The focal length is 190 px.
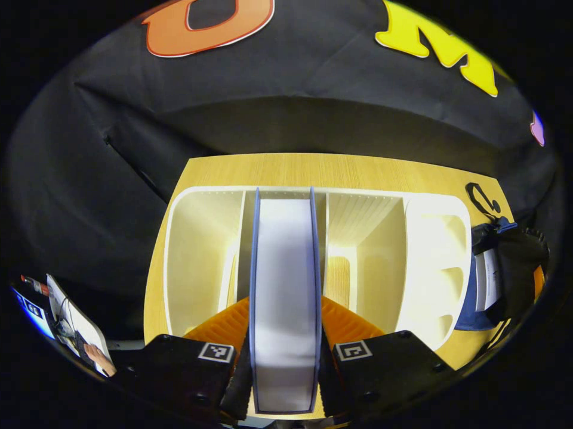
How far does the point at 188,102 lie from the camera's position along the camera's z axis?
29.6 cm

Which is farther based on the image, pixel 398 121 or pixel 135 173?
pixel 135 173

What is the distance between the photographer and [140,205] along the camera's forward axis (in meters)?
0.53

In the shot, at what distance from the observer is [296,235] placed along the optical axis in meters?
0.14

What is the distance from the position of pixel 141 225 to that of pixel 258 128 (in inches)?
22.57

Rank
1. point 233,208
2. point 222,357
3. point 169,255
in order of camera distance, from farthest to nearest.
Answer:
point 233,208, point 169,255, point 222,357

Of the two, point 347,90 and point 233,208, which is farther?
point 347,90

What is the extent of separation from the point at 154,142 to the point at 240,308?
534 millimetres

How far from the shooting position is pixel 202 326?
8.5cm

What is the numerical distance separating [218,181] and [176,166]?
0.702 feet

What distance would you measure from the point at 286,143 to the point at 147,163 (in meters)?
0.45

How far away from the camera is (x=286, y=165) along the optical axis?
444mm

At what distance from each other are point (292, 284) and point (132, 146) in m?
0.60

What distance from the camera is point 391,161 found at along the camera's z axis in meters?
0.45

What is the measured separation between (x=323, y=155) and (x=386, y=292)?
38.5 cm

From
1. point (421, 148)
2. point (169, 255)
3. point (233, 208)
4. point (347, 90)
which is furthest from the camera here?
point (421, 148)

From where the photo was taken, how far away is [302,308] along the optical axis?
105 mm

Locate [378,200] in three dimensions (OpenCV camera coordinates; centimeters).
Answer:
(9.6, -1.7, 18.5)

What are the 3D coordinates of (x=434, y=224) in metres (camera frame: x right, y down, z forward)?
(0.169, 0.012, 0.172)

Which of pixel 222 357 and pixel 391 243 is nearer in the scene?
pixel 222 357

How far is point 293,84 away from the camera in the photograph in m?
0.28

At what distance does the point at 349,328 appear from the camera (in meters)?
0.09

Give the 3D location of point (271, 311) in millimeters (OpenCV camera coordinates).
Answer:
(-9, 68, 104)
